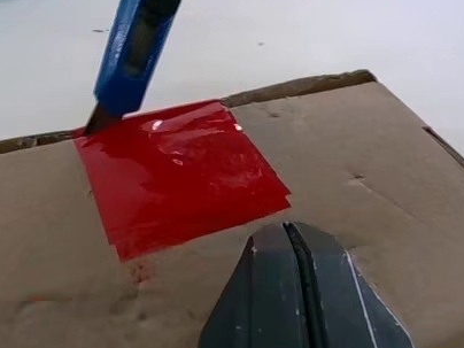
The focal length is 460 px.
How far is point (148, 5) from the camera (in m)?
0.115
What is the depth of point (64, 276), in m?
0.099
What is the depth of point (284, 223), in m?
0.103
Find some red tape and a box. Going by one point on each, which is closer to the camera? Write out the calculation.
Red tape: pixel (178, 175), depth ≈ 12.1 cm
Box: pixel (53, 347), depth ≈ 8.8 cm
Depths: 8.8 < 12.1
Closer to the camera: box
